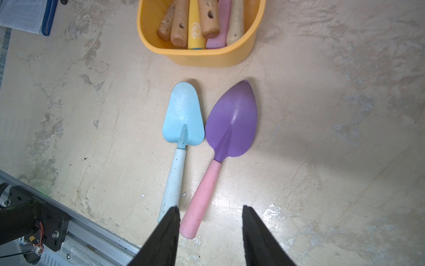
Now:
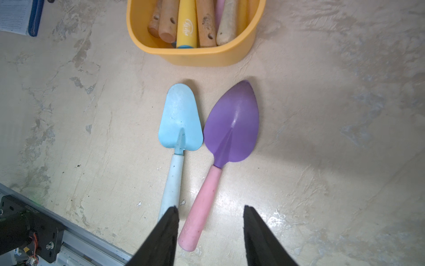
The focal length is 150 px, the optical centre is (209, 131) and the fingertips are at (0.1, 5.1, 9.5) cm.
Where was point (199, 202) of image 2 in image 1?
[200, 193]
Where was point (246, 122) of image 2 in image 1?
[245, 120]
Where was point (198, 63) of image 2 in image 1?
[201, 64]
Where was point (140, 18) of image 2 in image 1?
[150, 21]
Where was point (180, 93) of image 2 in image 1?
[184, 91]
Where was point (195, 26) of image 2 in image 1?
[202, 29]
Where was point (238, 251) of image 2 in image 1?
[235, 242]
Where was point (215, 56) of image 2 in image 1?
[218, 58]
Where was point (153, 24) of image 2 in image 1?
[160, 28]
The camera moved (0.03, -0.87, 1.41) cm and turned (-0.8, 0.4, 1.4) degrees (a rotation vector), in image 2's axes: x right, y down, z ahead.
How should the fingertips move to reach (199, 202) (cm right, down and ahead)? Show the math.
Same point in image 1: (200, 193)
Lens distortion: small
With the camera's turn undone = (200, 193) rotated by (0.8, -0.4, -1.4) degrees = (200, 191)
Shift in y = 191 - 202 = -11 px
Pixels from centre = 191 - 131 = 60 px
Depth = (focal length * move down - pixels from centre * move ahead) / shift = (150 * (-0.87) - 60 * 1.41) / (-11) = (-130.5 - 84.6) / (-11) = -215.1 / (-11) = 19.6 cm
Right of the camera: about -1.3 cm
Down from the camera: about 8.6 cm
Offset = (right, down, depth) - fingertips = (-1.3, 8.6, 19.6) - (0.1, 5.1, 9.5) = (-1.4, 3.5, 10.1) cm
Between the fingers? no
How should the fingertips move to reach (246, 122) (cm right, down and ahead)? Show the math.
Same point in image 1: (245, 120)
Lens distortion: small
With the camera's turn undone = (245, 120) rotated by (0.8, -0.4, -1.4) degrees = (244, 117)
Shift in y = 117 - 122 = -5 px, too small to triangulate
Estimated depth: about 20.2 cm
Right of the camera = (x - centre x) * depth / focal length = (246 - 209) * 20.2 / 150 = 5.0 cm
Down from the camera = (y - centre y) * depth / focal length = (122 - 131) * 20.2 / 150 = -1.2 cm
Offset = (right, down, depth) - fingertips = (5.0, -1.2, 20.2) - (0.1, 5.1, 9.5) = (4.9, -6.3, 10.7) cm
Between the fingers? no
